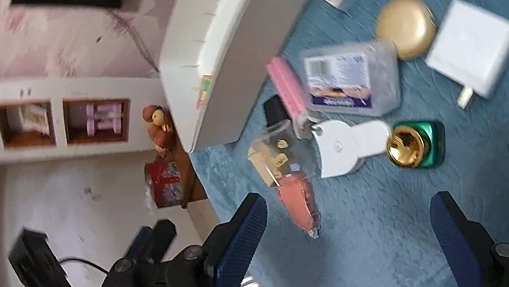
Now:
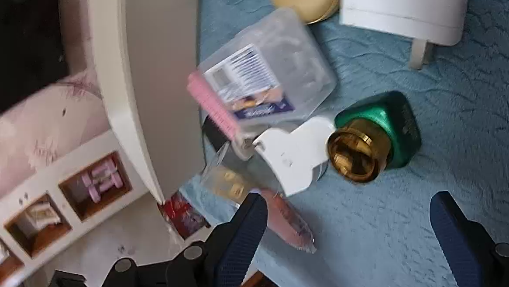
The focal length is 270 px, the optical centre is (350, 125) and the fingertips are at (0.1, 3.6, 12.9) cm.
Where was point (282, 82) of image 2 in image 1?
[371, 87]
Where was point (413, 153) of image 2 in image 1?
[438, 162]
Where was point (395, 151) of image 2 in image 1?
[430, 155]
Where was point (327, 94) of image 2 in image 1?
[392, 108]
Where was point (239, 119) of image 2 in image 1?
[313, 104]
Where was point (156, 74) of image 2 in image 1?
[248, 43]
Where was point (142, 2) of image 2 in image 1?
out of view
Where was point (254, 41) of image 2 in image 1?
[365, 52]
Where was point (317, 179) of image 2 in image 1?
[356, 168]
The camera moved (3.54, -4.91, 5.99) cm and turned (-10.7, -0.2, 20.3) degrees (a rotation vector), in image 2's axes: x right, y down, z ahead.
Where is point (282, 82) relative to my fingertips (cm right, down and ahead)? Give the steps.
Match in image 1: (371, 87)
Lens distortion: small
With the camera's turn undone = (371, 87) rotated by (10.7, 0.2, -20.3) degrees = (349, 29)
Disparity in x = 349 - 282 = 67 px
Pixels from centre = 349 - 350 = -1 px
Depth = (focal length * move right - pixels from centre * move ahead) / disparity = (270 * 3.54 - (-1) * 5.99) / 67 = (955.8 - (-5.99)) / 67 = 961.79 / 67 = 14.4 cm
Right of the camera = (x - centre x) * depth / focal length = (282 - 350) * 14.4 / 270 = -3.6 cm
Down from the camera = (y - centre y) * depth / focal length = (82 - 125) * 14.4 / 270 = -2.3 cm
Offset = (right, down, depth) - fingertips = (-3.6, -2.3, 14.4) - (0.1, 3.6, 12.9) = (-3.7, -5.9, 1.5) cm
Is that point where the fingertips would close? no
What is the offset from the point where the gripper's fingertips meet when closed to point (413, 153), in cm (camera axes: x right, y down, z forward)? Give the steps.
Match in image 1: (438, 162)
Lens distortion: small
With the camera's turn undone = (438, 162) rotated by (10.7, 0.2, -20.3) degrees = (438, 79)
Disparity in y = 79 - 153 = -74 px
Pixels from centre = 79 - 125 = -46 px
Depth = (focal length * move down - pixels from centre * move ahead) / disparity = (270 * (-4.91) - (-46) * 5.99) / (-74) = (-1325.7 - (-275.54)) / (-74) = -1050.16 / (-74) = 14.2 cm
Right of the camera = (x - centre x) * depth / focal length = (413 - 350) * 14.2 / 270 = 3.3 cm
Down from the camera = (y - centre y) * depth / focal length = (153 - 125) * 14.2 / 270 = 1.5 cm
Offset = (right, down, depth) - fingertips = (3.3, 1.5, 14.2) - (0.1, 3.6, 12.9) = (3.2, -2.1, 1.3) cm
Is that point where the fingertips would close? no
